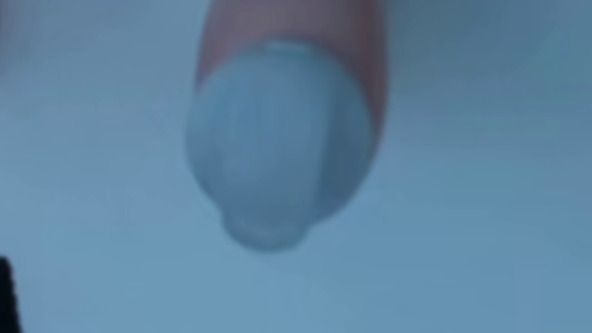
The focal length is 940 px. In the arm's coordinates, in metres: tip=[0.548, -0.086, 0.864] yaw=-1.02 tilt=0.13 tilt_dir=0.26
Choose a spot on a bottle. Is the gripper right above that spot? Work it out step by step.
Bottle: pixel (286, 118)
Where the gripper would land: (337, 34)
Gap right in the picture ≈ -0.011 m
Gap up in the picture ≈ 0.016 m (as if seen from straight overhead; perspective puts the point's pixel below the landing spot)
Picture right, in the arm's axes = (cos(yaw), sin(yaw)) = (cos(-1.02), sin(-1.02)) = (0.523, -0.852)
Picture up, in the arm's axes = (-sin(yaw), cos(yaw)) = (0.852, 0.523)
Move = gap right × picture right + gap up × picture up = -0.011 × (0.523, -0.852) + 0.016 × (0.852, 0.523) = (0.008, 0.018) m
Goal = tip + move = (0.548, -0.086) + (0.008, 0.018) = (0.556, -0.068) m
Distance to move = √(0.008² + 0.018²) = 0.01970 m
Lined up (within 0.02 m)? 0.01970 < 0.02, so yes
